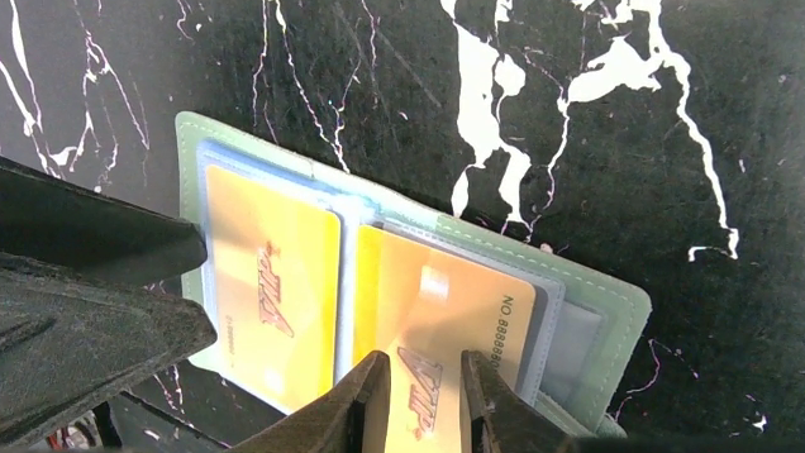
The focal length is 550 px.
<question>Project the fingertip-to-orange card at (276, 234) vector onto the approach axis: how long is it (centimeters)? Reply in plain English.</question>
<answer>4.4 cm in the pointing direction.</answer>
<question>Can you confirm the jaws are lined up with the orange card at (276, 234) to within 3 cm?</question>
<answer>no</answer>
